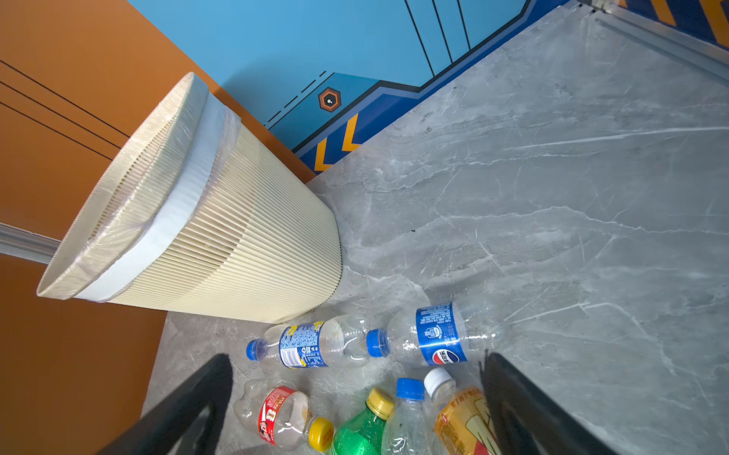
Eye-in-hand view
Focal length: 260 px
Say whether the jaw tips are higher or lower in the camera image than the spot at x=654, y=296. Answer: lower
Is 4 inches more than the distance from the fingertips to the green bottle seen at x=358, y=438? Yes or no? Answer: no
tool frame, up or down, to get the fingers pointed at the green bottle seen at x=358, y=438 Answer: down
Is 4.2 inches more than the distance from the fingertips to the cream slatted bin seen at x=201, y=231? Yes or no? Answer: no
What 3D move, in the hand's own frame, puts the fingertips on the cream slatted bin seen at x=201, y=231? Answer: 5.9 inches left; 1.4 inches down; 6.4 inches forward
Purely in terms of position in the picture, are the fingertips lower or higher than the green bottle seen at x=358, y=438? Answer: higher
